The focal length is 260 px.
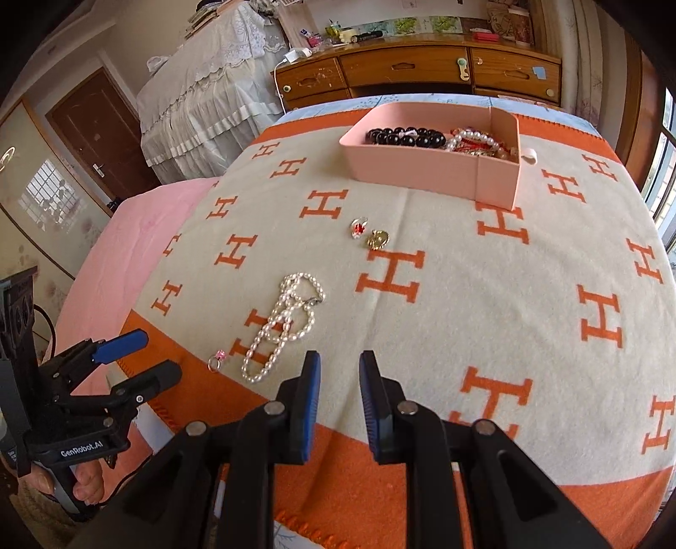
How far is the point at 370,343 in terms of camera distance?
0.167 metres

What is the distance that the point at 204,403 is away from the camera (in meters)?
0.181

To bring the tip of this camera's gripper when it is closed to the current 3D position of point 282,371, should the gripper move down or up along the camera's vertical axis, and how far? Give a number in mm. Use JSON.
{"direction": "down", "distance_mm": 21}

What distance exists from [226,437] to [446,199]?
23.4 centimetres

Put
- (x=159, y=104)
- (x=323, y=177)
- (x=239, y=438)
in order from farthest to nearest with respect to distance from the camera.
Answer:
(x=159, y=104) > (x=323, y=177) > (x=239, y=438)

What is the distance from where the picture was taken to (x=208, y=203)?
1.182 feet

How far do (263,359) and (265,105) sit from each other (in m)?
1.293

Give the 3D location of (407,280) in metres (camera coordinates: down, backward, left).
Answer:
(-0.008, -0.182, -0.050)

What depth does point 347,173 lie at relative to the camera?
0.275m

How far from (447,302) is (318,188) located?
191mm

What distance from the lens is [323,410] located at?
153 mm

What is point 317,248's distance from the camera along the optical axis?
226 millimetres

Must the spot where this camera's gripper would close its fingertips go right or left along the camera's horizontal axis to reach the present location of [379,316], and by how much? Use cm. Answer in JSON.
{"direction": "right", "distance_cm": 2.6}

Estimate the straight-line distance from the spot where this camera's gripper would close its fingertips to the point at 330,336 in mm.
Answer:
51

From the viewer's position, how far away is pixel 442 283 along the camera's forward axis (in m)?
0.172

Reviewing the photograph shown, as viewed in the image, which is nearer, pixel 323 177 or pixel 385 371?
pixel 385 371

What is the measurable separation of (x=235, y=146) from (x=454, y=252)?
57.59 inches

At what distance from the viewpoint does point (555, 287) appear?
13.9cm

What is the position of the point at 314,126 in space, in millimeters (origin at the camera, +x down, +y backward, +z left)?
(-290, -387, 44)

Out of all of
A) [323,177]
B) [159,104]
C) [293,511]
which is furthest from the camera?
[159,104]

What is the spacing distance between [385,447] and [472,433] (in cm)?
2.7

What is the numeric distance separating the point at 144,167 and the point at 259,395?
11.326 feet

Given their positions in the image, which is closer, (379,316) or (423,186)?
(379,316)

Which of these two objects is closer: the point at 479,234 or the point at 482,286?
the point at 482,286

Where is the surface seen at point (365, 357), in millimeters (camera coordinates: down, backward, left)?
(30, -113, -12)

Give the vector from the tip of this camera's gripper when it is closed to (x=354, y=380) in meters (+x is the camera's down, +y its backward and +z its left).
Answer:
(0.021, -0.029, -0.009)

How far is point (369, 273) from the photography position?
0.643 ft
